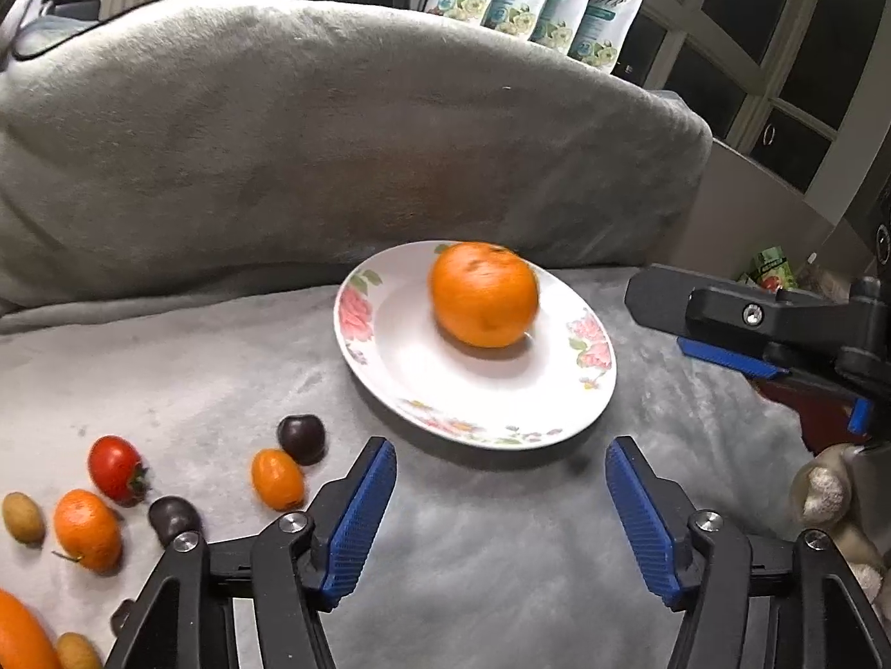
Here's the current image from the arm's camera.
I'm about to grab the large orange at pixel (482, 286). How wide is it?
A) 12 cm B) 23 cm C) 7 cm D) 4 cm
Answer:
C
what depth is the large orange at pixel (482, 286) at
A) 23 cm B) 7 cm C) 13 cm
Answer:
A
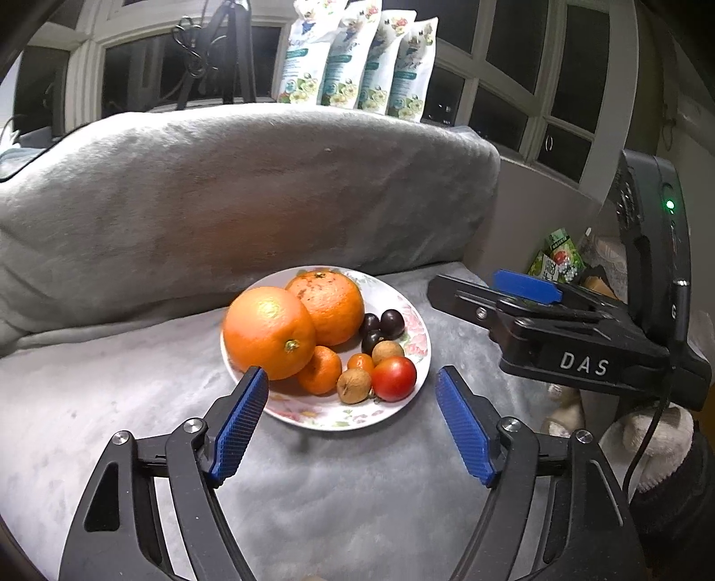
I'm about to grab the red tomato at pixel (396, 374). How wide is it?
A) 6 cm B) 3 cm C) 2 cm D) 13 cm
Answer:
B
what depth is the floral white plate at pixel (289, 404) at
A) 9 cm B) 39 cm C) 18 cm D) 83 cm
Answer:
C
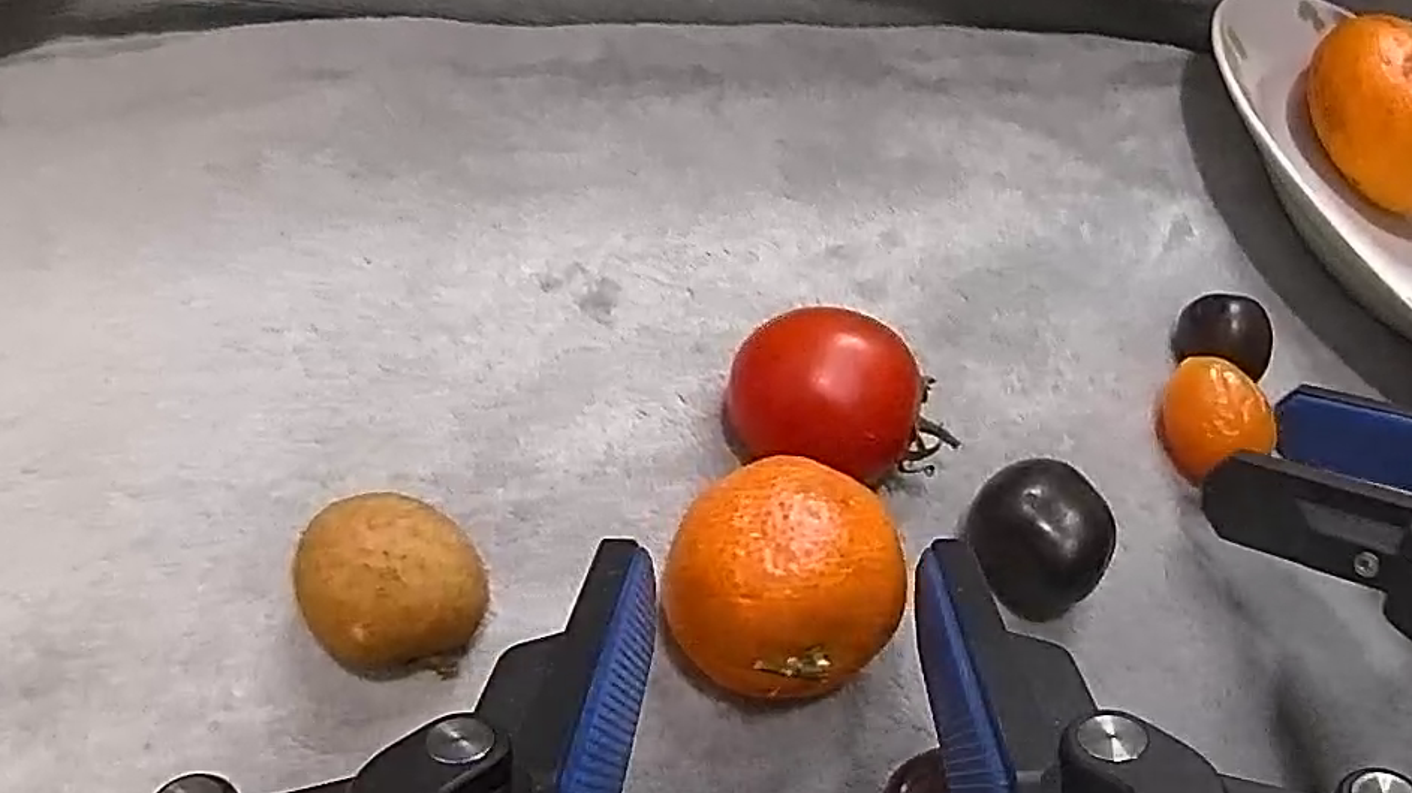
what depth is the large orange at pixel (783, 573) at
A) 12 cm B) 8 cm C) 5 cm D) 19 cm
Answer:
A
